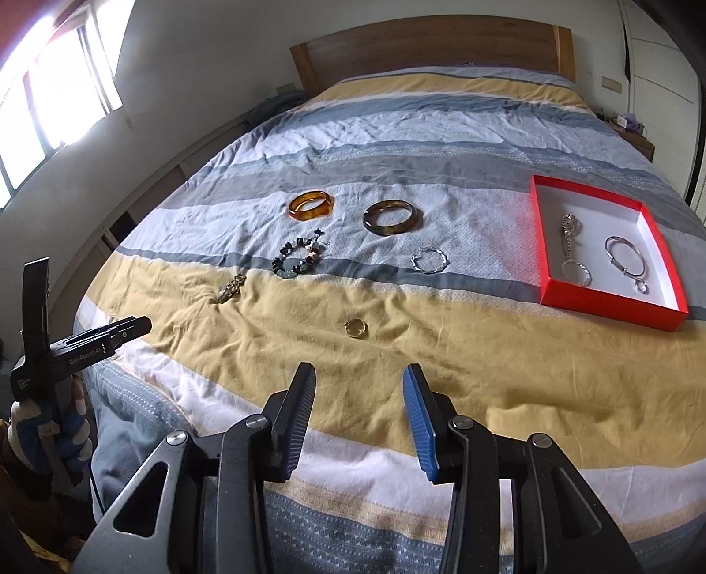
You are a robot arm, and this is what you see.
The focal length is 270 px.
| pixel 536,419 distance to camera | 16.8 cm |
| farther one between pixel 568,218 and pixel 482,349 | Pixel 568,218 |
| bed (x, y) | 441,375 |
